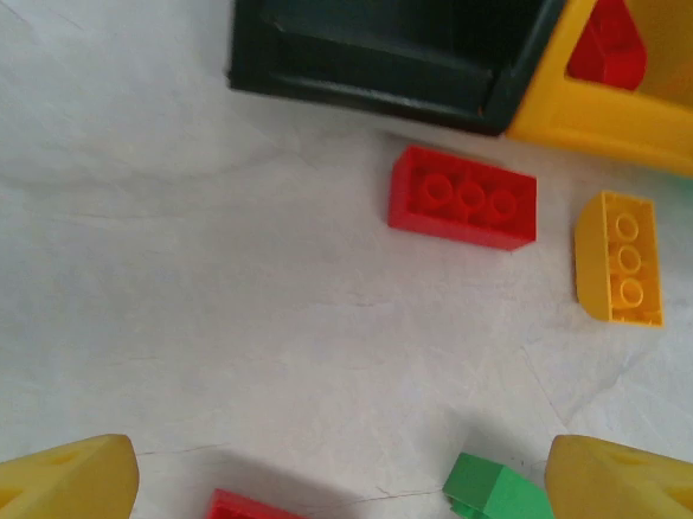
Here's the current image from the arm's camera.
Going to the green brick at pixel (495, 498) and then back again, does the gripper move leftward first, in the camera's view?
no
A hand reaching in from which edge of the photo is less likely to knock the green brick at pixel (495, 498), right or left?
left
